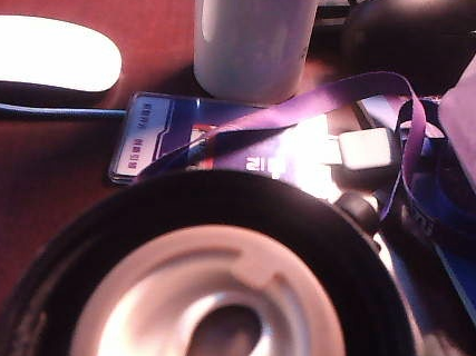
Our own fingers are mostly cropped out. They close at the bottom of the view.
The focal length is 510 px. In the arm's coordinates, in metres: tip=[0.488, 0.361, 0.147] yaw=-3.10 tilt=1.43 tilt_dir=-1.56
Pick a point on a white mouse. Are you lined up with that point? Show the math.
White mouse: at (18, 49)
Going straight down, the gripper lands at: (221, 339)
Offset right in the picture: about -0.119 m
Offset up in the picture: about 0.190 m
Picture right, in the arm's axes = (cos(yaw), sin(yaw)) = (cos(-3.10), sin(-3.10)) = (-0.999, -0.042)
Picture up, in the arm's axes = (-sin(yaw), cos(yaw)) = (0.042, -0.999)
Move = offset right * picture right + offset up * picture up = -0.119 * (-0.999, -0.042) + 0.190 * (0.042, -0.999) = (0.127, -0.185) m
Goal = tip + move = (0.488, 0.361) + (0.127, -0.185) = (0.615, 0.176) m
Length of the move = sqrt(0.127^2 + (-0.185)^2) = 0.224 m
Lined up (within 0.02 m)? 0.224 >= 0.02, so no
